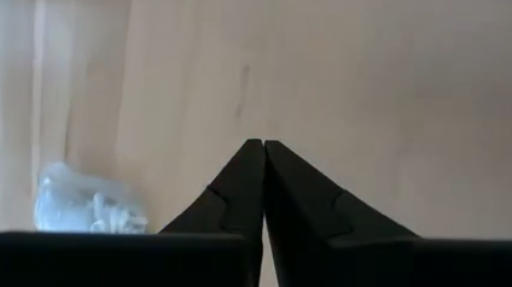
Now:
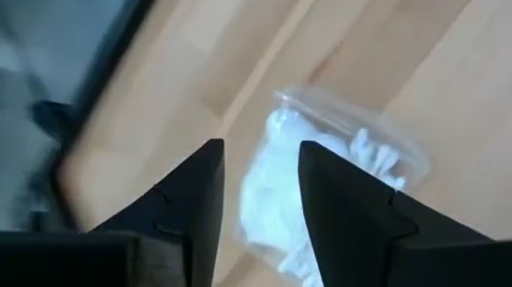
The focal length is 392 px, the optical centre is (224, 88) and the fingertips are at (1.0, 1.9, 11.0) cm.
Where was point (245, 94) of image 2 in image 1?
[34, 177]
